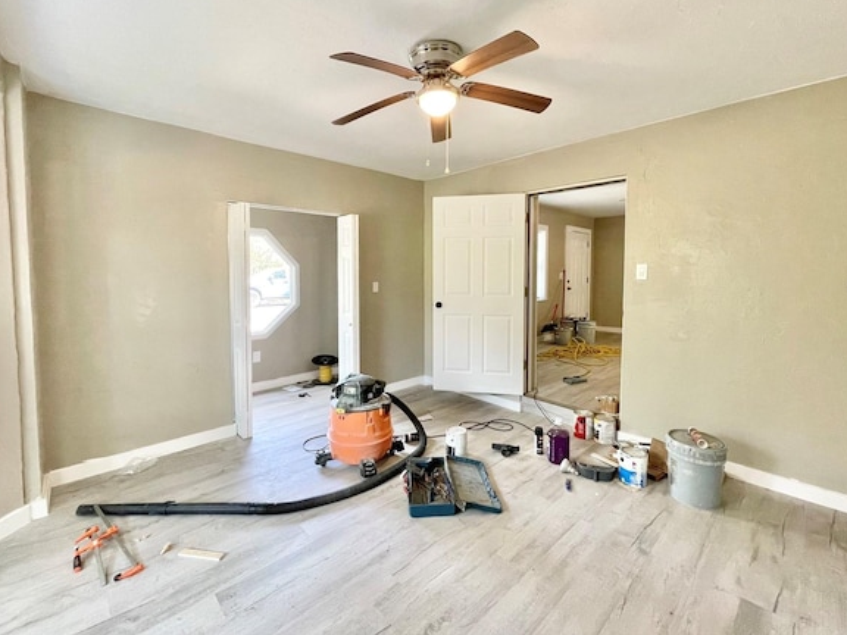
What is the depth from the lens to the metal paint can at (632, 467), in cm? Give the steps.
Opposite edges: (632, 445), (632, 488)
Real span parallel to the image plane ≈ 27.4 cm
Span in the image = 488 - 445 = 43 px
Focal length ≈ 380 px
Depth = focal length × real span / span in the image = 380 × 27.4 / 43 = 242.1 cm
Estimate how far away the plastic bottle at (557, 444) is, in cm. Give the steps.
Opposite edges: (558, 425), (558, 465)
Real span parallel to the image plane ≈ 28.9 cm
Span in the image = 465 - 425 = 40 px
Depth = focal length × real span / span in the image = 380 × 28.9 / 40 = 274.6 cm
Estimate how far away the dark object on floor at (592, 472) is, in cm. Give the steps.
Opposite edges: (574, 469), (617, 474)
Real span parallel to the image plane ≈ 28.9 cm
Span in the image = √((617 - 574)² + (474 - 469)²) = 43 px
Depth = focal length × real span / span in the image = 380 × 28.9 / 43 = 255.4 cm
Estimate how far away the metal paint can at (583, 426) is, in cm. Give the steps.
Opposite edges: (583, 409), (583, 439)
Real span parallel to the image plane ≈ 24.7 cm
Span in the image = 439 - 409 = 30 px
Depth = focal length × real span / span in the image = 380 × 24.7 / 30 = 312.9 cm
